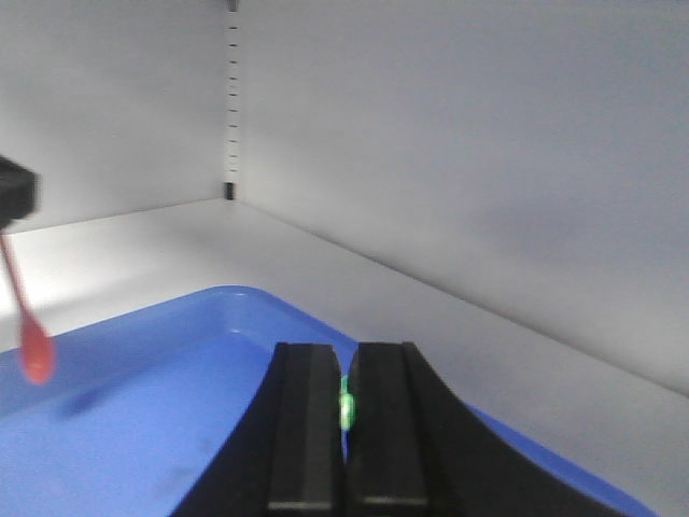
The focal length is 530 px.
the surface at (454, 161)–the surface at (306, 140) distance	8 in
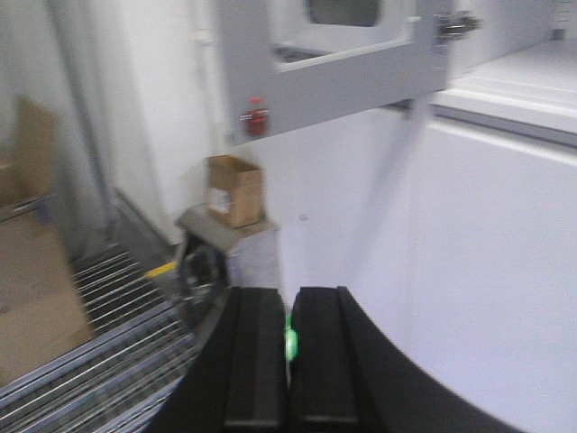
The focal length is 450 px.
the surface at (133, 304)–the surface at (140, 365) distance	9 in
